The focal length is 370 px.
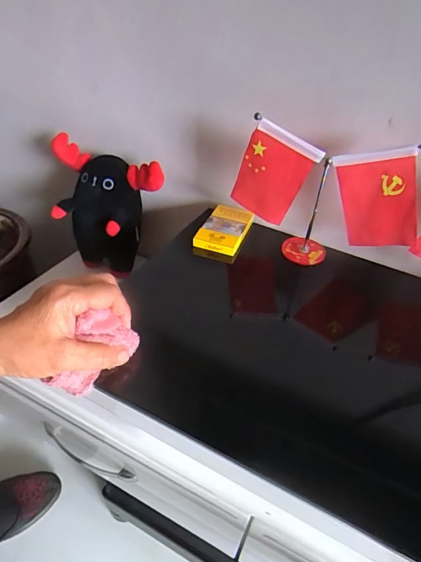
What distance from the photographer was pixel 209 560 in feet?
1.618

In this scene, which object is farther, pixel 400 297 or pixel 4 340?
pixel 400 297

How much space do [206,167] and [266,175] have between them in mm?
149

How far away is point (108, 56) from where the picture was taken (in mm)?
555

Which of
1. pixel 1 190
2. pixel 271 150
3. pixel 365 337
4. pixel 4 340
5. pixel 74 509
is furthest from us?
pixel 1 190

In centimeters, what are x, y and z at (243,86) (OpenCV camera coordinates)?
(4.3, -24.3, 49.8)

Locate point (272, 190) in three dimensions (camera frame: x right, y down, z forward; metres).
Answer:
(0.076, -0.108, 0.468)

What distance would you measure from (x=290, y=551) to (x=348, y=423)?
0.390 metres

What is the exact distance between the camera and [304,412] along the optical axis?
2.458 ft

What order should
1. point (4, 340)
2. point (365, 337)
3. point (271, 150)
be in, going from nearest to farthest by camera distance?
point (4, 340) < point (271, 150) < point (365, 337)

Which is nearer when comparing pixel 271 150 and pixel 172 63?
pixel 271 150

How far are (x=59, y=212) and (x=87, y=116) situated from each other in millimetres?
159

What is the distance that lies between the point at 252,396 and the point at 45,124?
0.642 metres

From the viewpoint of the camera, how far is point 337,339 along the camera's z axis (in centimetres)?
56.4

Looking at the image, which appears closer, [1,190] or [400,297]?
[400,297]

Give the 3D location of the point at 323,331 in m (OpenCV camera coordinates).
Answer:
(0.175, 0.079, 0.569)

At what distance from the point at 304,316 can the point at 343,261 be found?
106 mm

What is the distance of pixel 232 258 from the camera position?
1.621ft

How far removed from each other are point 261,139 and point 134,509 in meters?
0.539

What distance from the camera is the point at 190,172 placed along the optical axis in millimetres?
595

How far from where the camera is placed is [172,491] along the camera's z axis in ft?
1.481

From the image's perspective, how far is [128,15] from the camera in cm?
51.5

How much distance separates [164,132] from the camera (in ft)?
1.952
